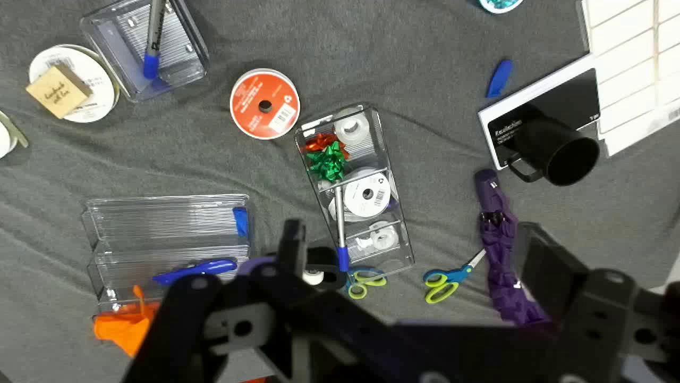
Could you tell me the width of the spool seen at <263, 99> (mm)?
99 millimetres

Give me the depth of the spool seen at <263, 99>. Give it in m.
0.557 metres

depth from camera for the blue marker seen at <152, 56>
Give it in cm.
50.0 centimetres

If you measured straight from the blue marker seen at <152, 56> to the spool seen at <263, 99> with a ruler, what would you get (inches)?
5.8 inches

